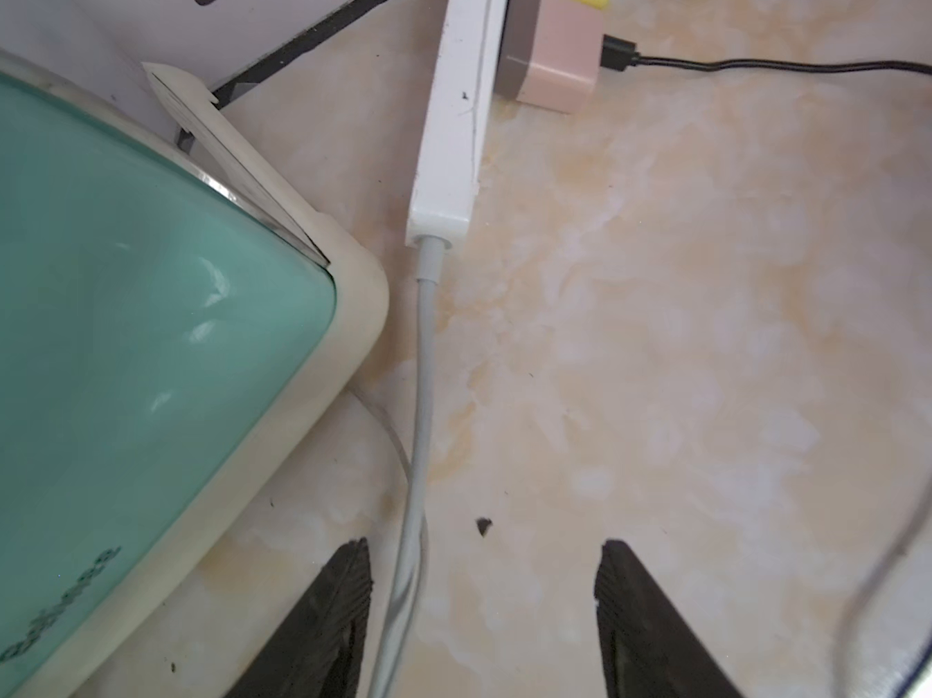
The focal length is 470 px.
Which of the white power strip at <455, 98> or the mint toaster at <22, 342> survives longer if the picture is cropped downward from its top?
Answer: the mint toaster
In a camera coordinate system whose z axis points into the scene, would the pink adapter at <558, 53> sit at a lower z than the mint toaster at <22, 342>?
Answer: no
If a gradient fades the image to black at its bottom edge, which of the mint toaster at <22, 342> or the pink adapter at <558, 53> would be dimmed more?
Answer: the mint toaster
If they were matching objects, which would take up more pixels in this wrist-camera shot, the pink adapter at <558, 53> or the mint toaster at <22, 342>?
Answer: the mint toaster
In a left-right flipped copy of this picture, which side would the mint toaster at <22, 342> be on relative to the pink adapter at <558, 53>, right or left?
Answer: right
